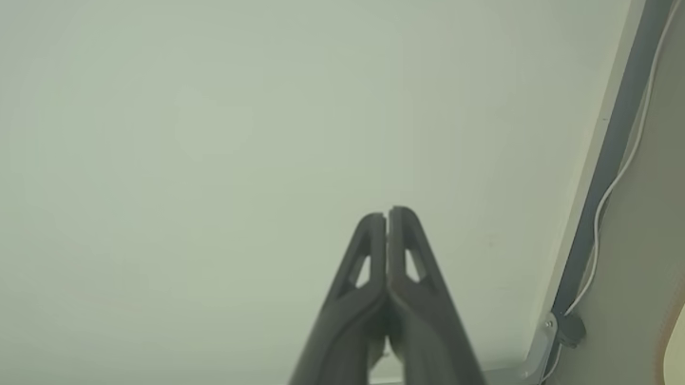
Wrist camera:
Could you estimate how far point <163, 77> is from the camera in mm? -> 695 mm
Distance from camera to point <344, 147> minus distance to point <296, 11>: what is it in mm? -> 118 mm
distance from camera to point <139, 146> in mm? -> 753 mm
